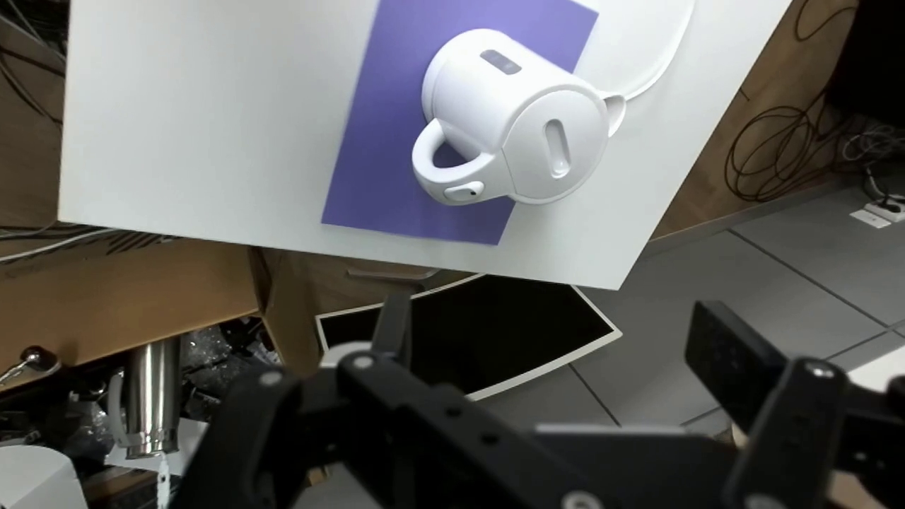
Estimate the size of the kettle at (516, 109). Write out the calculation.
Real size ≈ 15.2 cm
Edge pixels: (468, 204), (543, 57)
Apparent size = √((543 - 468)² + (204 - 57)²) = 165 px
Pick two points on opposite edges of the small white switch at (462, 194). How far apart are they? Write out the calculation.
Real size ≈ 3.4 cm
Edge pixels: (447, 198), (483, 189)
Apparent size = √((483 - 447)² + (198 - 189)²) = 37 px
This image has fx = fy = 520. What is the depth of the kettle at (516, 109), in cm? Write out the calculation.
Distance = focal length · real size / apparent size = 520 · 15.2 / 165 = 47.9 cm
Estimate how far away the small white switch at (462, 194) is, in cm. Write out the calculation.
Distance = focal length · real size / apparent size = 520 · 3.4 / 37 = 47.8 cm
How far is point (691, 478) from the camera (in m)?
0.085
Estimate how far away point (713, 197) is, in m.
2.029
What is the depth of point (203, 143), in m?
0.524
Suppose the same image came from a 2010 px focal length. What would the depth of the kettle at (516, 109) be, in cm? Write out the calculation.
Distance = focal length · real size / apparent size = 2010 · 15.2 / 165 = 185.2 cm
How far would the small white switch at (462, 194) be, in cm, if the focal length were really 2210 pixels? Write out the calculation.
Distance = focal length · real size / apparent size = 2210 · 3.4 / 37 = 203.1 cm
